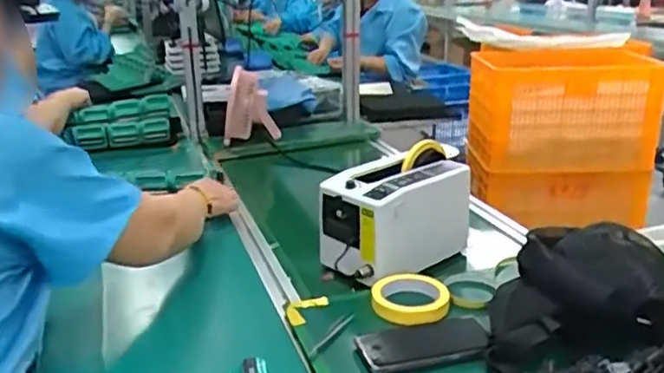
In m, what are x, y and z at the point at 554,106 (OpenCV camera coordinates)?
(0.915, -0.330, 2.614)

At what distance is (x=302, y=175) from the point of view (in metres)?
1.815

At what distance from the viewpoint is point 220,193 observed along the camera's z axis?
1.184 m

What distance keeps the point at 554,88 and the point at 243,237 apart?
1.829 m

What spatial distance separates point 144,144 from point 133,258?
36.61 inches

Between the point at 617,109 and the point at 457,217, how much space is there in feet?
6.172

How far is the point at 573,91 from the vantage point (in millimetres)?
2603

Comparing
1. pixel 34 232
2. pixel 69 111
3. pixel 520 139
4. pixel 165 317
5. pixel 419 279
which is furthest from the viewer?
pixel 520 139

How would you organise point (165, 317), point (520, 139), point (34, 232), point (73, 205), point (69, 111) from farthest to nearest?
point (520, 139)
point (69, 111)
point (165, 317)
point (73, 205)
point (34, 232)

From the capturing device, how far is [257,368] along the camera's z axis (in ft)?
2.078

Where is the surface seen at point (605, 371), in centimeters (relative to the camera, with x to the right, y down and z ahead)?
(27.2, 18.4, 63.2)

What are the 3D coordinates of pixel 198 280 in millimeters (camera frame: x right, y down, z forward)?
(-248, 174, 1177)

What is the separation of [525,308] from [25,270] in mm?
580

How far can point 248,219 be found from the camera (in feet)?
4.007

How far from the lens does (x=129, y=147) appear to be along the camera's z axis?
5.585 feet

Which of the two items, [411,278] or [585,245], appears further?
[411,278]

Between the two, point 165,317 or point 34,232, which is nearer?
point 34,232

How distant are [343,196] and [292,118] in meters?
1.065

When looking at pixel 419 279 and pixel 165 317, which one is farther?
pixel 165 317

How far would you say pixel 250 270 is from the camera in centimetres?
121.3

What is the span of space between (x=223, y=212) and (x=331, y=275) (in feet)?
0.928

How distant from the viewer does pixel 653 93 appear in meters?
2.562

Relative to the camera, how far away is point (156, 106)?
1.725m
